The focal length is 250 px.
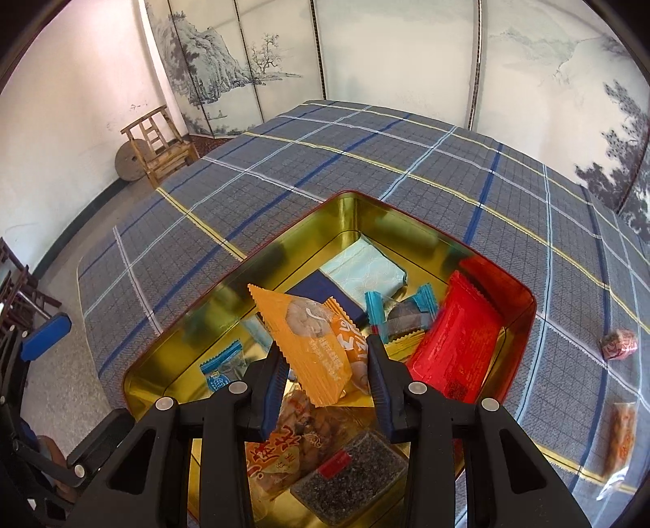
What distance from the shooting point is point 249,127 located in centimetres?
115.9

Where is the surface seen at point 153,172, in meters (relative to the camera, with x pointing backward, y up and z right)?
(-1.320, 0.717, -1.193)

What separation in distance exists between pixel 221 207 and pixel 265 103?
0.999 meters

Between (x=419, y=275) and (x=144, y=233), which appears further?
(x=144, y=233)

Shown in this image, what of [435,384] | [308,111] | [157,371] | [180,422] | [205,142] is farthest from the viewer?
[205,142]

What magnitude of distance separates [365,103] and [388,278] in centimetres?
72.3

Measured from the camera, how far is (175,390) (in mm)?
157

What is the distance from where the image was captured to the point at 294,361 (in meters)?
0.089

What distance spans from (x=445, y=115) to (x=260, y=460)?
0.772 metres

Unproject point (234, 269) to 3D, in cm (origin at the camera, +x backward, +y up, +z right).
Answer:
(-16.0, 0.4, -6.2)

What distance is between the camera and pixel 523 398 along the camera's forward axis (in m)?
0.126

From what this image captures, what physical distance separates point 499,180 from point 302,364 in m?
0.368

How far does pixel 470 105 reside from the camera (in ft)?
1.489

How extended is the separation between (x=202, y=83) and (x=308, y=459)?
1.676 meters

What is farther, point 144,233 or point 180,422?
point 144,233

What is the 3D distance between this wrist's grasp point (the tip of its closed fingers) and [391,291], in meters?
0.070

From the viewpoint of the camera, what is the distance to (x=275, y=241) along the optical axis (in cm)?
17.3

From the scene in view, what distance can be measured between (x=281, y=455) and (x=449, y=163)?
15.33 inches

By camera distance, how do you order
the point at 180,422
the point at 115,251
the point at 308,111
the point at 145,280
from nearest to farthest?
the point at 180,422 < the point at 145,280 < the point at 115,251 < the point at 308,111

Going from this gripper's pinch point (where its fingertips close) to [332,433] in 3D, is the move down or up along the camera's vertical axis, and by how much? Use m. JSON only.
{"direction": "down", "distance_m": 0.053}

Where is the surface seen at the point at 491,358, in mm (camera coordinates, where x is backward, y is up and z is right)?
(-136, -57, 112)

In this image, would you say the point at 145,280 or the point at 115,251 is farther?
the point at 115,251

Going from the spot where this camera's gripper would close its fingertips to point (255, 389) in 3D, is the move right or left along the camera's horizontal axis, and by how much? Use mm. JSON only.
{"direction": "left", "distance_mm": 26}

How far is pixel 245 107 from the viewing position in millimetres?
1047

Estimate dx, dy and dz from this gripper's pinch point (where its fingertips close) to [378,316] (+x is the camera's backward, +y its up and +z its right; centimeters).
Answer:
(-3.4, 0.9, 3.4)

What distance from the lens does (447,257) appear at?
172 mm

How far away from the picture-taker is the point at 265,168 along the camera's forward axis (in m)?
0.337
